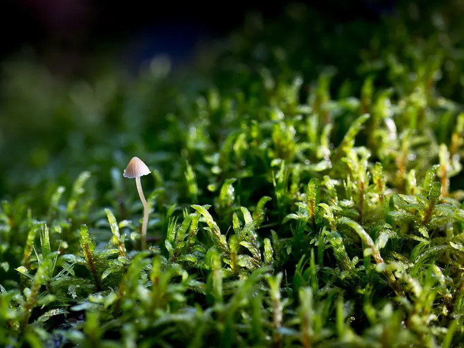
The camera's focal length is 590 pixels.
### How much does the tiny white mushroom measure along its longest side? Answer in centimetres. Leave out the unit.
2.2

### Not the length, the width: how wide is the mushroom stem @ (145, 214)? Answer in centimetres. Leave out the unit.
0.1

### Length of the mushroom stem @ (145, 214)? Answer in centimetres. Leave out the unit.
1.7

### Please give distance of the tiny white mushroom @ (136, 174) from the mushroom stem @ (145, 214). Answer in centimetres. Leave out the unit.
1.0

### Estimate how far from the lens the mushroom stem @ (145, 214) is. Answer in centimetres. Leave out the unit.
13.6

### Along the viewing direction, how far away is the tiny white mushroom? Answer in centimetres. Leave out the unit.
13.7

